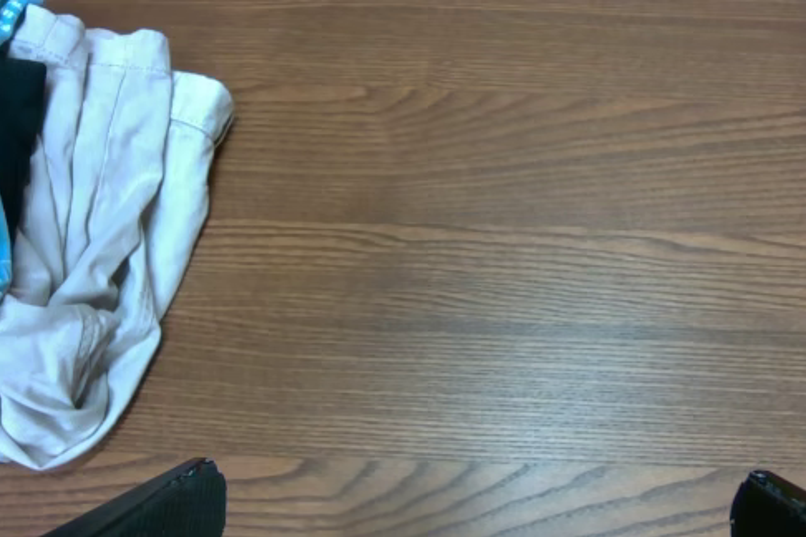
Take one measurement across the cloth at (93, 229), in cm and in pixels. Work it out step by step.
Real size: about 26.9 cm
Opposite edges: (49, 468), (129, 35)
Size in the image = sqrt((129 - 49)^2 + (468 - 35)^2) = 440 px
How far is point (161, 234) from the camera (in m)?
0.350
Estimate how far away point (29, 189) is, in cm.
30.8
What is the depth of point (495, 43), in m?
0.445
